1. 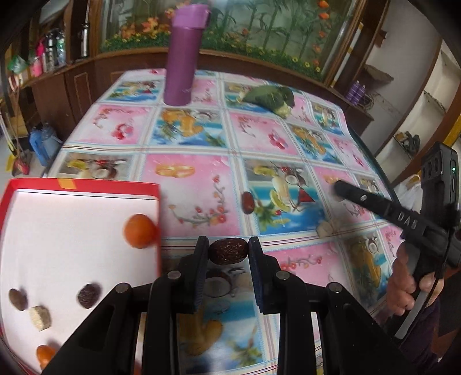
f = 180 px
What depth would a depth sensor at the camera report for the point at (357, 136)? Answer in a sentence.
Seen from the camera, the point at (357, 136) lies at a depth of 0.515 m.

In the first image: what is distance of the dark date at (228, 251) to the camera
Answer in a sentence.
The distance between the lens and the dark date at (228, 251) is 0.115 m.

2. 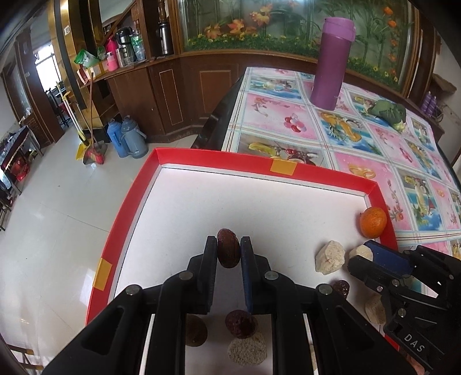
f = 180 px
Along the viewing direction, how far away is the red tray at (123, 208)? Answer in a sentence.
The red tray at (123, 208) has a depth from the camera of 0.133 m.

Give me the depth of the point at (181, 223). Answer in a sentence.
The point at (181, 223) has a depth from the camera of 0.155 m.

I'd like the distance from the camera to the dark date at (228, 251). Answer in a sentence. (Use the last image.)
The dark date at (228, 251) is at a depth of 0.122 m.

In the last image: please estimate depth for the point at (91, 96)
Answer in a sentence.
The estimated depth of the point at (91, 96) from the camera is 1.030 m.

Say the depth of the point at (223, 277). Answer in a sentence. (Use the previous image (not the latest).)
Measured from the camera, the point at (223, 277) is 0.170 m away.

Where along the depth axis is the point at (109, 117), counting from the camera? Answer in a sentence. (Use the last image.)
The estimated depth of the point at (109, 117) from the camera is 1.467 m.

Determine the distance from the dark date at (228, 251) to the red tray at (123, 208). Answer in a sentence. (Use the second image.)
Going straight from the dark date at (228, 251) to the red tray at (123, 208) covers 0.095 m.

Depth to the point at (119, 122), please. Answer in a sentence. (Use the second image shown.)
From where the picture was taken, the point at (119, 122) is about 1.204 m away.

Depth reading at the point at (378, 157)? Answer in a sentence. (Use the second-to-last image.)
The point at (378, 157) lies at roughly 1.045 m from the camera.

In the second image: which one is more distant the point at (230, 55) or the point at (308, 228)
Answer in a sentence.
Depth comparison of the point at (230, 55) and the point at (308, 228): the farther is the point at (230, 55).

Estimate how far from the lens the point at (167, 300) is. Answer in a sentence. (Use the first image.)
The point at (167, 300) has a depth from the camera of 0.061 m.

